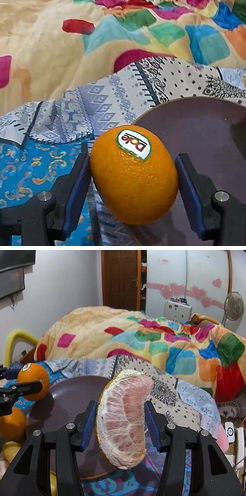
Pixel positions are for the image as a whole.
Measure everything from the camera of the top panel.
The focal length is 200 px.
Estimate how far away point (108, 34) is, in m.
0.378
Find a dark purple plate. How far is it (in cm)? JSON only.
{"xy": [231, 158], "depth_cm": 19.0}
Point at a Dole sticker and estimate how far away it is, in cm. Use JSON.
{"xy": [134, 145], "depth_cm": 9.8}
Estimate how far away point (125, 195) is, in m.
0.089
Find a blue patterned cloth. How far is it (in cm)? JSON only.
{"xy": [4, 174], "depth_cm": 17.1}
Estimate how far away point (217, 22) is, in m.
0.545
